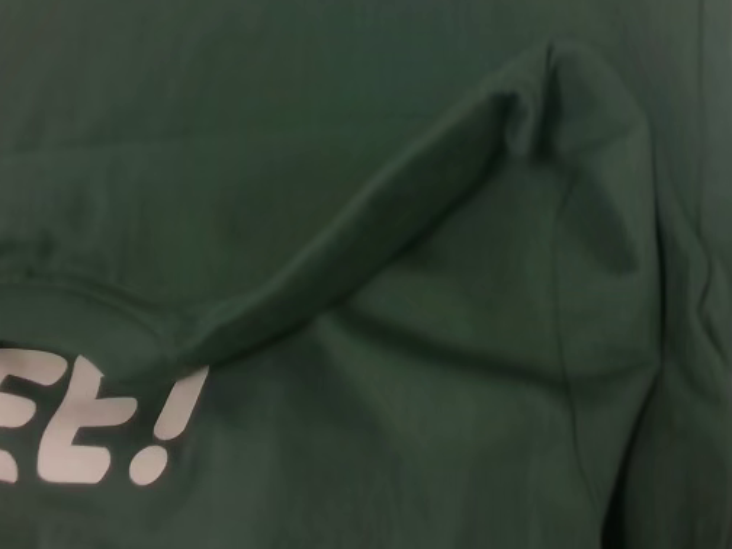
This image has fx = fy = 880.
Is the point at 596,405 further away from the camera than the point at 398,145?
no
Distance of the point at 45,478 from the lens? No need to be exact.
313 mm
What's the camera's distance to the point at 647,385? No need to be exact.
247 mm
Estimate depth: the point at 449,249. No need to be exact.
281 mm
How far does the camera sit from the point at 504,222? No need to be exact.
275 mm
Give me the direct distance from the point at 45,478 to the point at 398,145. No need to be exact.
171 mm
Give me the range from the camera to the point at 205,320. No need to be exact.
309 mm
